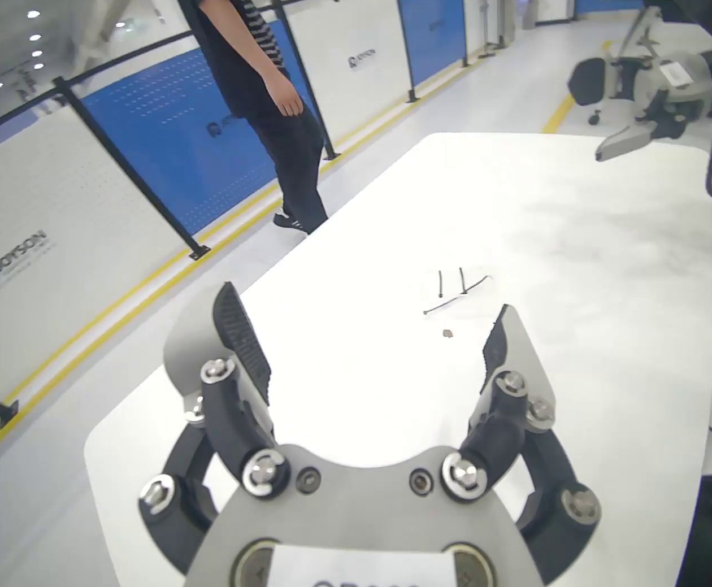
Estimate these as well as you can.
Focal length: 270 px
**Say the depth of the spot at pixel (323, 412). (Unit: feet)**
Roughly 1.0 ft

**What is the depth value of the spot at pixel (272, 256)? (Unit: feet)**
Roughly 5.5 ft

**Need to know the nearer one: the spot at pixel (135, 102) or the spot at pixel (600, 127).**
The spot at pixel (135, 102)

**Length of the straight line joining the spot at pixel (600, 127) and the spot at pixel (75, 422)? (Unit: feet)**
Roughly 11.4 ft

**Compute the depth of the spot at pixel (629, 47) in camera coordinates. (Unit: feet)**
Roughly 4.6 ft

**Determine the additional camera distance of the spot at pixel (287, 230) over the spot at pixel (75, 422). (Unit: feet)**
Roughly 2.0 ft

